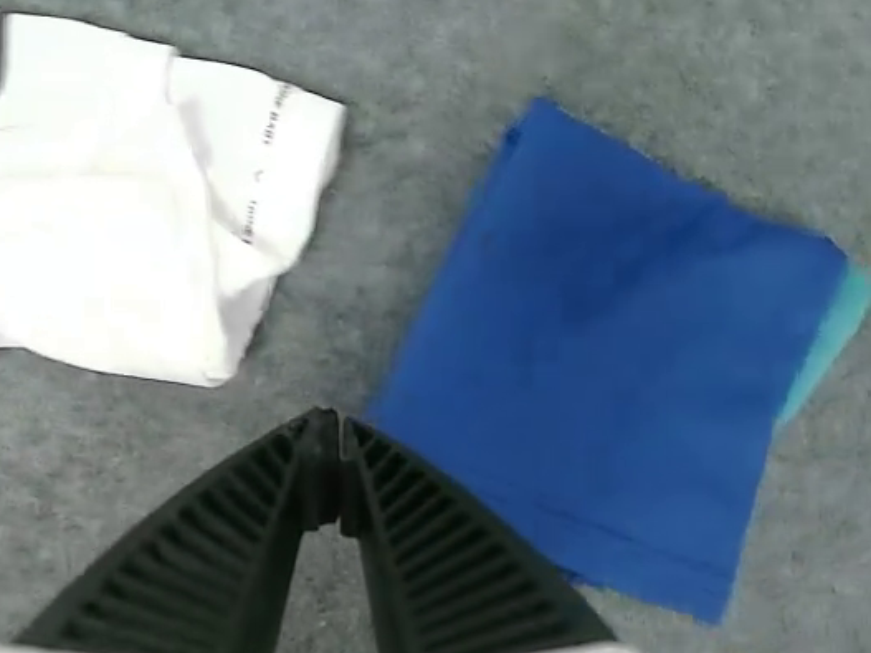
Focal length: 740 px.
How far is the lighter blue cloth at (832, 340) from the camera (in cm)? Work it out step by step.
True size ≈ 6.2 cm
Edges: (805, 400), (865, 269)
Size in pixels = √((865 − 805)² + (400 − 269)²) = 144 px
Depth = focal length × true size ÷ size in pixels = 740 × 6.2 ÷ 144 = 31.9 cm
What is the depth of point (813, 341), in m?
0.28
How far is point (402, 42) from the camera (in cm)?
30.9
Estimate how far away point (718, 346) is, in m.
0.28
